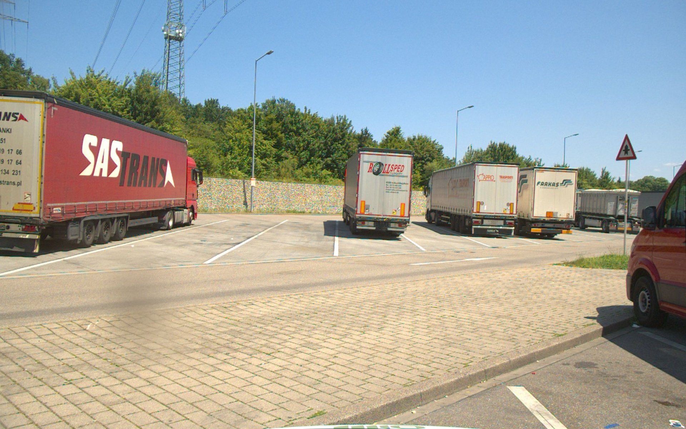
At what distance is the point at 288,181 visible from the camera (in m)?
53.2

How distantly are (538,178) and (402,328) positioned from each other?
28.3 meters

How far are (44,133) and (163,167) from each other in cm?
953

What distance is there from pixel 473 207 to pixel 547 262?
15.1 m

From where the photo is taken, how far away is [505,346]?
6.31 meters

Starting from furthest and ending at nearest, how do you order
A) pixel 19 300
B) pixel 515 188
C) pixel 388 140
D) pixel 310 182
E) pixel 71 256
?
pixel 388 140, pixel 310 182, pixel 515 188, pixel 71 256, pixel 19 300

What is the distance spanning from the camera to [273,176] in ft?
179

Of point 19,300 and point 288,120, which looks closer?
point 19,300

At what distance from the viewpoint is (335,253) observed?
64.3ft

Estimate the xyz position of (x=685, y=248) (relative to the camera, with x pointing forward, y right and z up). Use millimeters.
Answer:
(7170, 4191, -450)

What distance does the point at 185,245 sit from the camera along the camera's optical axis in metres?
19.8

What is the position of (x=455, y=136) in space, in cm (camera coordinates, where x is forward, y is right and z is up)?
(6902, 1280, 852)

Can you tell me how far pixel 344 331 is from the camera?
666 cm

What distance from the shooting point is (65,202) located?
51.8 feet

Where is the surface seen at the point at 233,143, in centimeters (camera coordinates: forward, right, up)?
(5172, -1034, 577)

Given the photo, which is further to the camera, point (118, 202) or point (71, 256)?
point (118, 202)

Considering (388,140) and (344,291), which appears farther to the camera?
(388,140)

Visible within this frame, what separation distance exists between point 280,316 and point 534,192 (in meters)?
28.2

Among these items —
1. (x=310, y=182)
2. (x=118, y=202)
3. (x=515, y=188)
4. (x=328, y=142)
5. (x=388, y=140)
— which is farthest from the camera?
(x=388, y=140)

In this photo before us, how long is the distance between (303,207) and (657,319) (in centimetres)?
4554

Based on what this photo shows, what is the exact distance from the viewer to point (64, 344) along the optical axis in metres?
5.68

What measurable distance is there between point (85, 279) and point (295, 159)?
44.9 meters

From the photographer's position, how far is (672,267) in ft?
24.5
